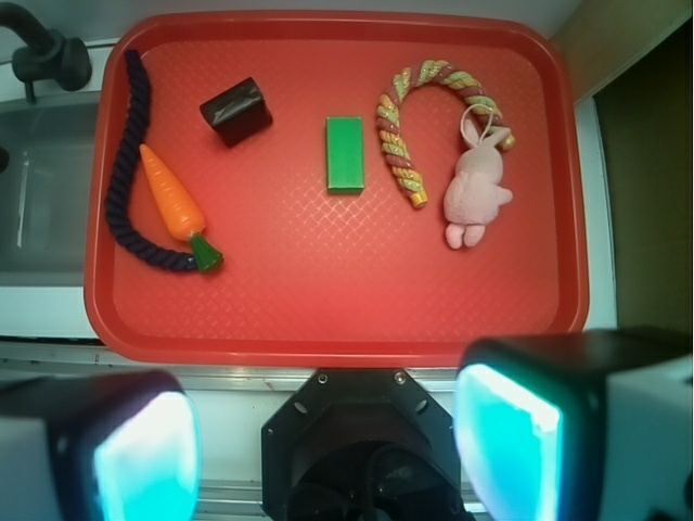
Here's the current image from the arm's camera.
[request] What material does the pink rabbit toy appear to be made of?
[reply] Soft plush fabric.
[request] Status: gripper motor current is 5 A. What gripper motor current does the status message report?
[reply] 5 A.
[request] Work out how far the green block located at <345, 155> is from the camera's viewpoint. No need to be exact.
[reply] about 28 cm
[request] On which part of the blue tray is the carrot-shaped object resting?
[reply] The tray is red, not blue; the carrot is on its left side.
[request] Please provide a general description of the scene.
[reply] A tray holding several small items, including a toy carrot, two blocks, two curved pieces of rope and a plush rabbit, is viewed from above. A sink with a dark faucet is partly visible on the left. Parts of the gripper, with glowing cyan surfaces, appear along the bottom edge.
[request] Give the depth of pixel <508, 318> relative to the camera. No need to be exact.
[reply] about 29 cm
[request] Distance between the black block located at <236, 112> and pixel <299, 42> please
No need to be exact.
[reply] about 10 cm
